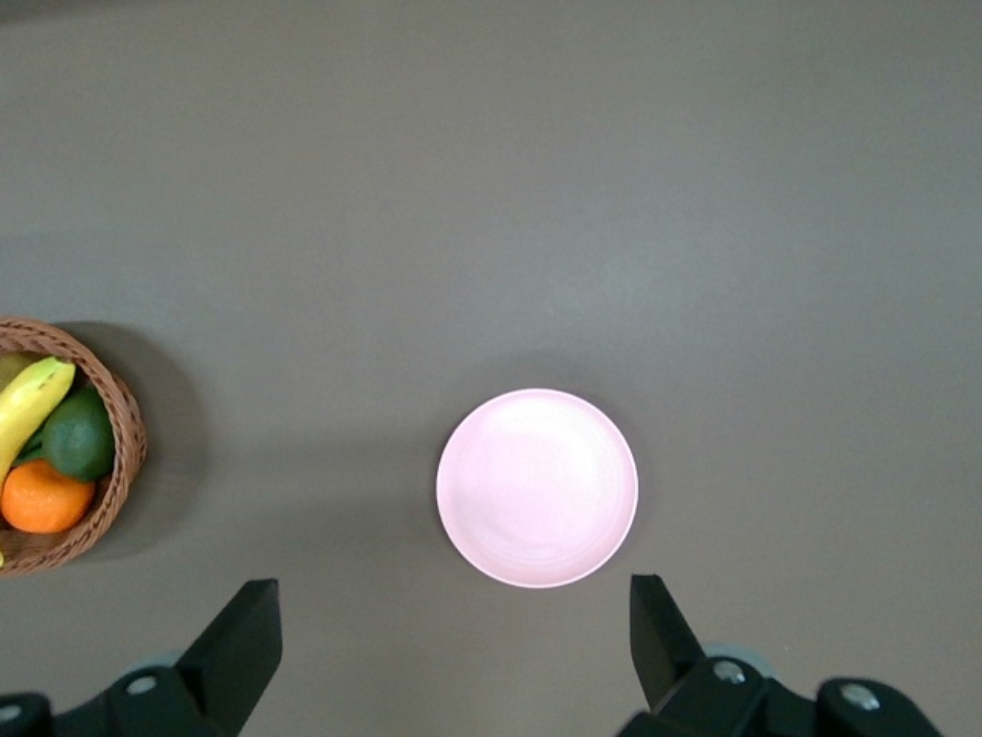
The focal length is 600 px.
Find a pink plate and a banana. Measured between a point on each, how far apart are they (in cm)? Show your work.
Pink plate: at (537, 476), depth ≈ 59.5 cm
Banana: at (42, 384), depth ≈ 52.8 cm
Gap in the image plane ≈ 45.9 cm
Depth gap = 59.5 - 52.8 = 6.7 cm
Straight-line distance = √(gap in the image plane² + depth gap²) = √(45.9² + 6.7²) = 46.4 cm
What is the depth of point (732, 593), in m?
0.599
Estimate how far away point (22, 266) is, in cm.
61.4
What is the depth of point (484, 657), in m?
0.612
